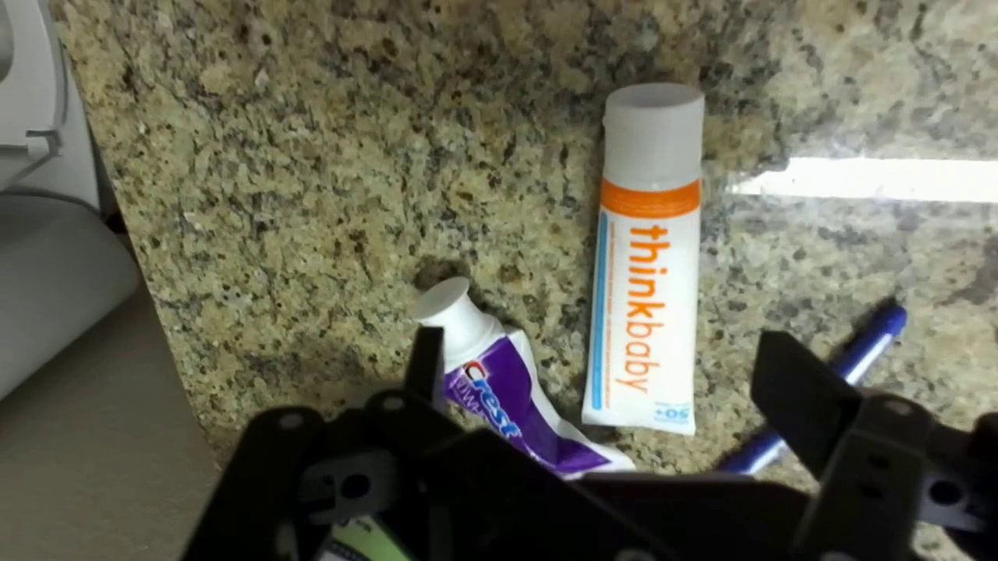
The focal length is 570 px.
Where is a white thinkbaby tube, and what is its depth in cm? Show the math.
Pixel: (647, 312)
Endpoints: (595, 253), (699, 261)
Apparent size = sqrt((699 - 595)^2 + (261 - 253)^2) = 104 px
Actual size ≈ 4.0 cm
Distance from the camera = focal length * actual size / apparent size = 570 * 4.0 / 104 = 21.9 cm
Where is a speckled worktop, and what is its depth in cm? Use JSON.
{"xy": [312, 171], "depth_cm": 27.6}
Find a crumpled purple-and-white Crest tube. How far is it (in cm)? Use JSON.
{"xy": [500, 390], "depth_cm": 26.2}
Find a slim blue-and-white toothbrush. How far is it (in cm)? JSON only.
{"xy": [873, 348], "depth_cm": 23.0}
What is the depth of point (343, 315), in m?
0.312
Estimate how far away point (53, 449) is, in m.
0.717
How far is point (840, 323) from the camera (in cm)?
23.7
